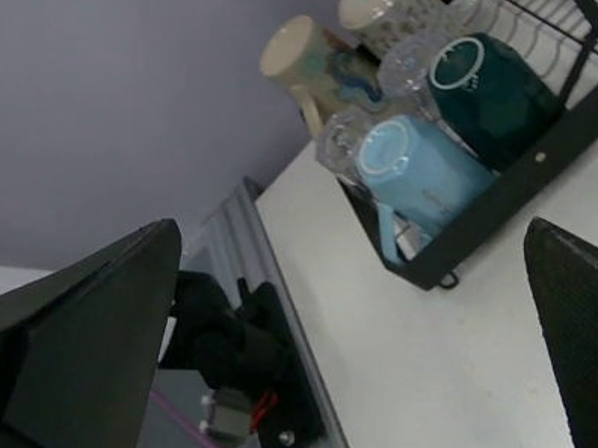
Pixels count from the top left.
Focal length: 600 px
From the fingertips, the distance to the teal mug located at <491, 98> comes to 12 in.
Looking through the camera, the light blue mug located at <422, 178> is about 17 in away.
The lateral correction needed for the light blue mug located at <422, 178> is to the right.
